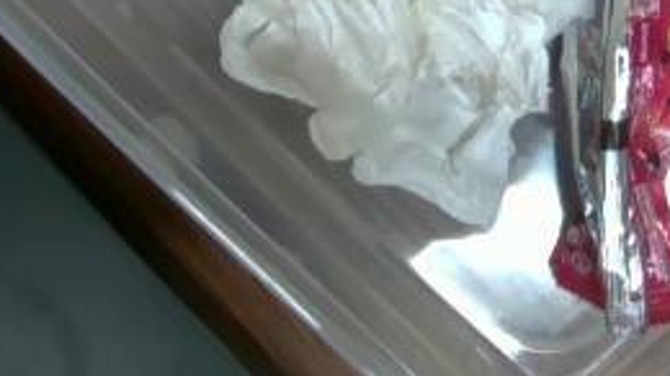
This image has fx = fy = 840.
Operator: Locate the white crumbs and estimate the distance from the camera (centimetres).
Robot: I can't find the white crumbs in this picture.
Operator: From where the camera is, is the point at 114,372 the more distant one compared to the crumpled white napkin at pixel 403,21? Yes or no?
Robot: Yes.
